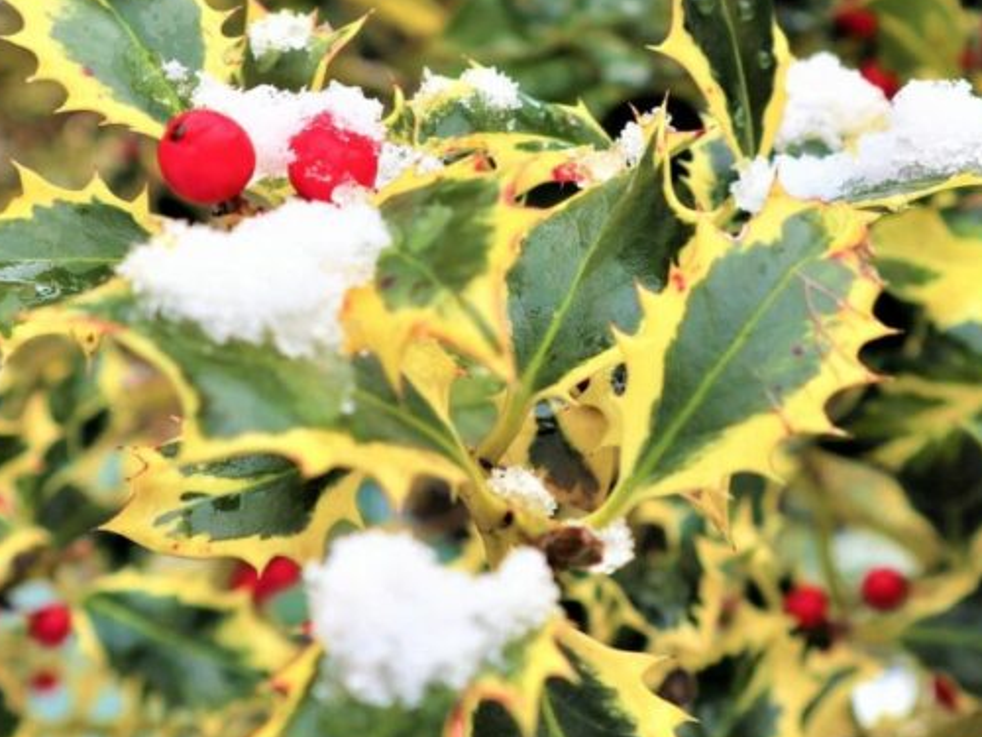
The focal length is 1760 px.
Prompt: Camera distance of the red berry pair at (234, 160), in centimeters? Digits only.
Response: 14.8

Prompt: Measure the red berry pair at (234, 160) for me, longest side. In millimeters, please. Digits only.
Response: 18

